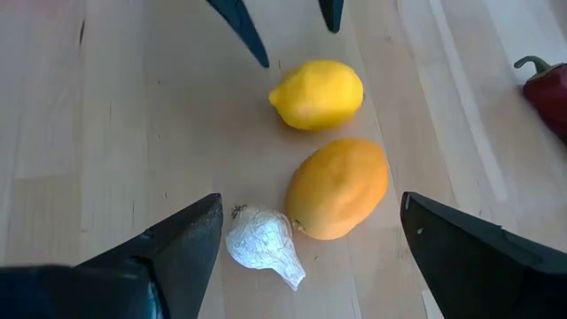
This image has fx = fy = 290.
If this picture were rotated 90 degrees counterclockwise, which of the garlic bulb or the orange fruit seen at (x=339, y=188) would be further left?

The orange fruit

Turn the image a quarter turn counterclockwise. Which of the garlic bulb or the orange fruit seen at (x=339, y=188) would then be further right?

The garlic bulb

